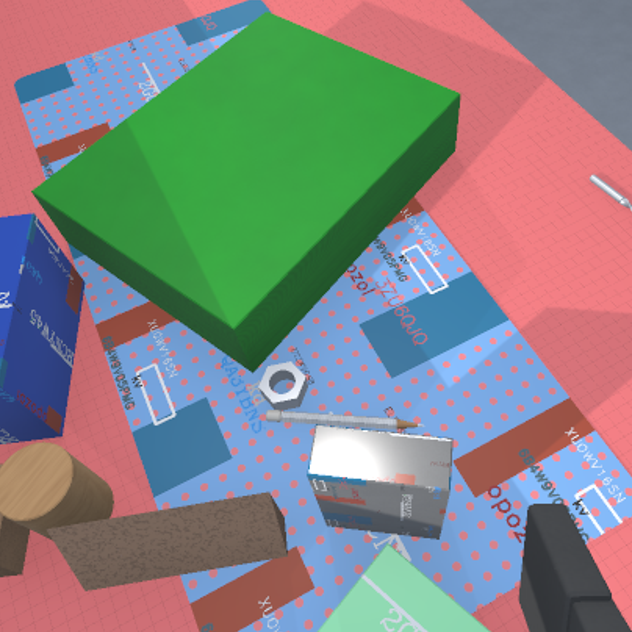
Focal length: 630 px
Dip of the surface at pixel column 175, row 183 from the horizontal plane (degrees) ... 0
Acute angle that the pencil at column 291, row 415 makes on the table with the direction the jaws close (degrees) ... 7
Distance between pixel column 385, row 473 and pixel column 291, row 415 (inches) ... 5
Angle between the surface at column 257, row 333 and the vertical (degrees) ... 0
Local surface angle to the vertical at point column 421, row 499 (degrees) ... 0
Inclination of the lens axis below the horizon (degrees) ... 57
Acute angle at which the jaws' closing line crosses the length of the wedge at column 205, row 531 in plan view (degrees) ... 7
